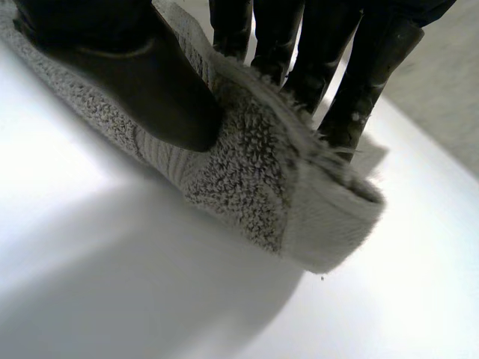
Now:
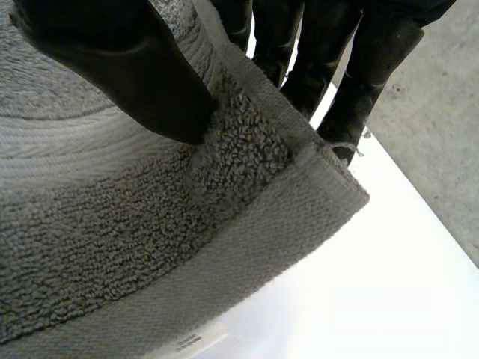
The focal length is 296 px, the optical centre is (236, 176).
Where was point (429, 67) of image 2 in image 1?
[434, 43]
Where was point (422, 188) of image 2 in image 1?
[443, 141]
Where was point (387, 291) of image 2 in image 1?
[441, 208]
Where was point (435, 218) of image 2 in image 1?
[459, 164]
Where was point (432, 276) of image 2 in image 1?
[469, 202]
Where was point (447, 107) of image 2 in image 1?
[453, 72]
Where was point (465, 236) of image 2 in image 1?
out of view
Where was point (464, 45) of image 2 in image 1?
[460, 21]
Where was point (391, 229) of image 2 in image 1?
[429, 170]
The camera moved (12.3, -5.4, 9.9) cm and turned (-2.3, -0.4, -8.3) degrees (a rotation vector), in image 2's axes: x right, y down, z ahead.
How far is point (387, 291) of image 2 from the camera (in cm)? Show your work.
In image 1: (441, 208)
Lens distortion: small
Without the rotation = (441, 208) rotated by (2.3, 0.4, 8.3) degrees = (437, 226)
Disparity in y = 226 - 291 = -65 px
Pixels from centre = 226 - 176 = 50 px
Depth = (focal length * move down - pixels from centre * move ahead) / disparity = (296 * (-5.4) - 50 * 9.9) / (-65) = (-1598.4 - 495) / (-65) = -2093.4 / (-65) = 32.2 cm
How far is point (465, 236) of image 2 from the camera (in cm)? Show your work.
In image 1: out of view, so can't triangulate
Depth by eye: about 48.2 cm
